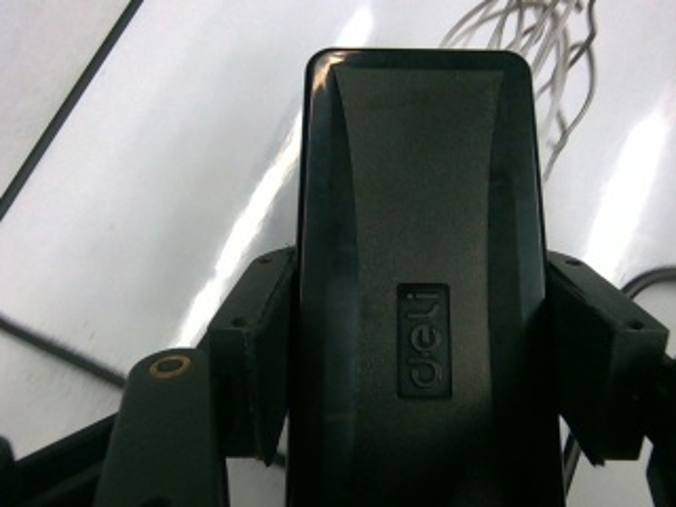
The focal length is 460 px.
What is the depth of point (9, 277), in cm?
12.2
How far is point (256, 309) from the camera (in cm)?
7.0
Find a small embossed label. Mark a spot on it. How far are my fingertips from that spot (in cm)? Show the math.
Where the fingertips would meet: at (413, 284), depth: about 11.4 cm
Small embossed label: at (425, 332), depth: about 7.7 cm
Ahead = object depth - fingertip depth = 7.7 - 11.4 = -3.7 cm
Right of the fingertips: about -0.1 cm
Down from the fingertips: about 0.6 cm
Straight-line distance = sqrt(ahead^2 + right^2 + down^2) = sqrt((-3.7)^2 + (-0.1)^2 + 0.6^2) = 3.7 cm
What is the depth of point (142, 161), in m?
0.13
